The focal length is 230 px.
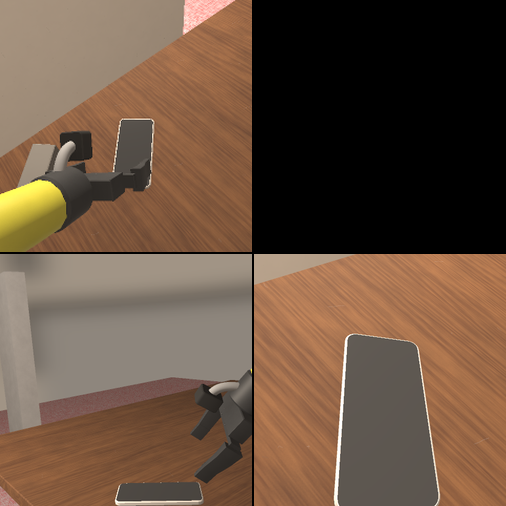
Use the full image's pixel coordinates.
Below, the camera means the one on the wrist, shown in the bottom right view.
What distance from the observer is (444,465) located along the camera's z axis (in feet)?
0.58

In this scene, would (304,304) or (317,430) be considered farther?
(304,304)

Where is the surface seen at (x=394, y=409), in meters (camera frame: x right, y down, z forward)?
(0.012, 0.024, 0.185)

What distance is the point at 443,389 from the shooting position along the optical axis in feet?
0.71

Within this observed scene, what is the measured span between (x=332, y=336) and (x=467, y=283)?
0.23 metres

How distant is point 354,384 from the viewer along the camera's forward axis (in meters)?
0.19

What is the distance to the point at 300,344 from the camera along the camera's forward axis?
0.685 ft

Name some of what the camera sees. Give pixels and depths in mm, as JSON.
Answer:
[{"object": "phone", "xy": [383, 427], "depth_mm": 175}]

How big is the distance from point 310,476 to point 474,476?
123 millimetres

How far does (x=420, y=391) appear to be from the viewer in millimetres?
199

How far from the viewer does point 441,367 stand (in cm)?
23.0

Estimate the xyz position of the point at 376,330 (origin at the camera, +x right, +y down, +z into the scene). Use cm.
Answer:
(-0.3, -5.1, 23.8)

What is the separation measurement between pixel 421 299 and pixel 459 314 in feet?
0.17

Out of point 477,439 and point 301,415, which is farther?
point 477,439

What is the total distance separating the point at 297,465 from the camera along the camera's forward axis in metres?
0.16

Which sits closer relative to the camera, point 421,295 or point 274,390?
point 274,390

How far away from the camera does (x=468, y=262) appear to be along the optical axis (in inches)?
14.22

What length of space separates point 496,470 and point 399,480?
87 millimetres
